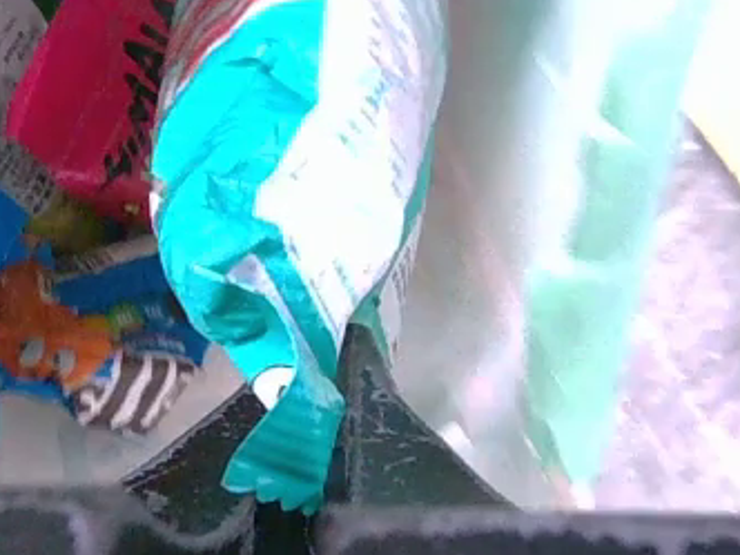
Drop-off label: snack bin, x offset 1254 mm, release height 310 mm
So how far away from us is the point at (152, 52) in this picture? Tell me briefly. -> Approximately 21.4 cm.
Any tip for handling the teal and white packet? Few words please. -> Grip gently, avoid tearing the wrapper
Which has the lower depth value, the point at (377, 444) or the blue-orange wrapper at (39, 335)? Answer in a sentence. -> The point at (377, 444) sits closer.
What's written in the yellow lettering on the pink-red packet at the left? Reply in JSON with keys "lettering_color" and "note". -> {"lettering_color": "black", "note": "The lettering is black, not yellow, and only part of it is readable."}
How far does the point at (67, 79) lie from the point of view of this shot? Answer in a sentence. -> That's 19.4 cm.
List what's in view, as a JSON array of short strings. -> ["teal and white packet", "pink-red packet with black lettering", "blue and orange wrapper with a striped part", "dark gripper fingers", "translucent pale green and white material"]
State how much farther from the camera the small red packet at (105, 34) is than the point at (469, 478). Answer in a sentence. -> That's about 11.9 cm.
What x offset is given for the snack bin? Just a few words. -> 1254 mm
